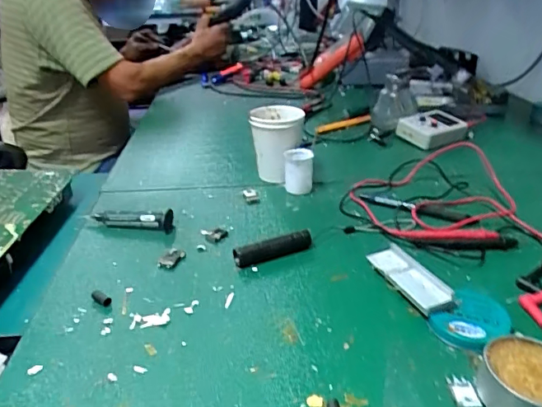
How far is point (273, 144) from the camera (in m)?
0.634
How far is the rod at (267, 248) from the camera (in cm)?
49.9
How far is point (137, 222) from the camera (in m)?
0.545
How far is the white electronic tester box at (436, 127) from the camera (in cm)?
78.2
